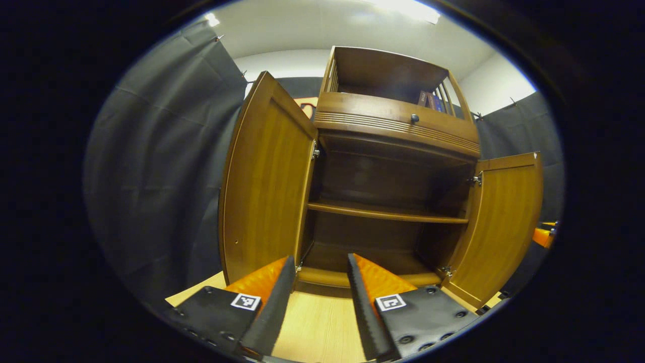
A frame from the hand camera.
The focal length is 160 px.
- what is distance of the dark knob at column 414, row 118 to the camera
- 37.9 centimetres
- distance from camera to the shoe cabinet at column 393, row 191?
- 73.3 centimetres
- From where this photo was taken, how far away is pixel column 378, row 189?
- 74.0 centimetres
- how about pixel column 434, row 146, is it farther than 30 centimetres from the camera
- Yes
